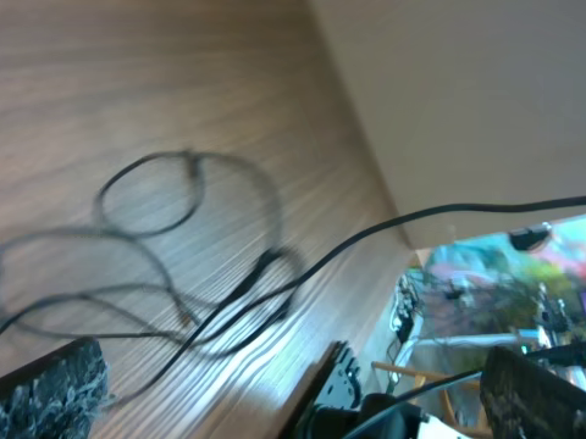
What is the depth value of the spot at pixel 25,223? Report lengths in centimeters. Number only.

33.9

Estimate the camera's range to the spot at pixel 355,367. Report lengths in centimeters. Number only.

62.7

What distance separates the spot at pixel 364,254 from the camera? Report lengths in centimeters. Number only.

76.7

What's the distance to the spot at pixel 409,360 from the camera position? Report lengths in centimeters. Number only.

240.2

For my depth test, please say which of the spot at pixel 458,174 and the spot at pixel 434,361 is the farther object.

spot at pixel 434,361

Tell me the distance between the camera and the spot at pixel 321,326. Report lengths in centimeters. Number only.

62.2

Using depth, how far is the spot at pixel 355,367 from the spot at pixel 364,254? Report lengths in centimeters. Number only.

22.2

